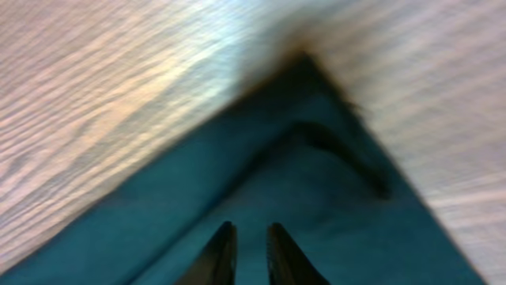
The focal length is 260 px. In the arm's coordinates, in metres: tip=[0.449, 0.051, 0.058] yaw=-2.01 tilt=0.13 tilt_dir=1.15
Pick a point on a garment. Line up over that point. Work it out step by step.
Garment: at (371, 240)
Going straight down, the gripper lands at: (265, 157)
Error right in the image ~ 0.070 m
Error up in the image ~ -0.054 m
Image right, in the arm's axes = (cos(yaw), sin(yaw)) = (cos(-2.01), sin(-2.01)) = (-0.425, -0.905)
Image up, in the arm's axes = (-sin(yaw), cos(yaw)) = (0.905, -0.425)
Move = error right * image right + error up * image up = 0.070 * (-0.425, -0.905) + (-0.054) * (0.905, -0.425) = (-0.079, -0.040) m
Goal = tip + move = (0.449, 0.051) + (-0.079, -0.040) = (0.370, 0.011) m
Distance to move = sqrt((-0.079)**2 + (-0.040)**2) = 0.089 m
Lined up to begin with (within 0.02 m)? 0.089 >= 0.02, so no
